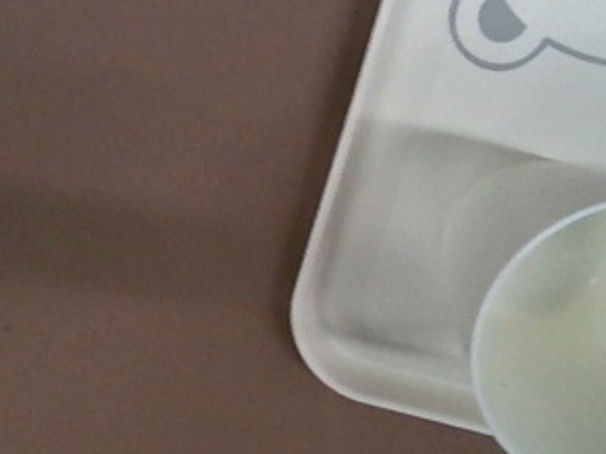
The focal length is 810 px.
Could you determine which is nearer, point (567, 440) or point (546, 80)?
point (567, 440)

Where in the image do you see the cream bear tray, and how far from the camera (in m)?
(409, 217), 0.274 m

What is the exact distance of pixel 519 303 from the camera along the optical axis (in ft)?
0.938

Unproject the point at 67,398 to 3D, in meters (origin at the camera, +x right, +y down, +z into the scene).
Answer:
(-0.087, 0.064, 0.292)

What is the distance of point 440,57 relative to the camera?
0.852 feet

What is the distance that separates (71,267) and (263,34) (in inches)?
4.11

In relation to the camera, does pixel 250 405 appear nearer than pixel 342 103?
No

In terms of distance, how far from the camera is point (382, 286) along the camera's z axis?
280mm

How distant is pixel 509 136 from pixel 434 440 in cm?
11.3

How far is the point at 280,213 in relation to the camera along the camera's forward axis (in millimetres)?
276

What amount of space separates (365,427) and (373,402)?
0.072 feet

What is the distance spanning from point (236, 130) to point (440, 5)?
7.5 cm

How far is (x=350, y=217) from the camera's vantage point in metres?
0.273

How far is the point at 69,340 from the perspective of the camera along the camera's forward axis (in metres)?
0.285

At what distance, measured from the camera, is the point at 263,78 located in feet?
0.860

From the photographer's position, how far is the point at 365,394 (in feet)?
0.927

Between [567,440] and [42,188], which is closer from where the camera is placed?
[567,440]

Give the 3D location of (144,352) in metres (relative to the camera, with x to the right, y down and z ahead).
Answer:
(-0.057, 0.045, 0.288)
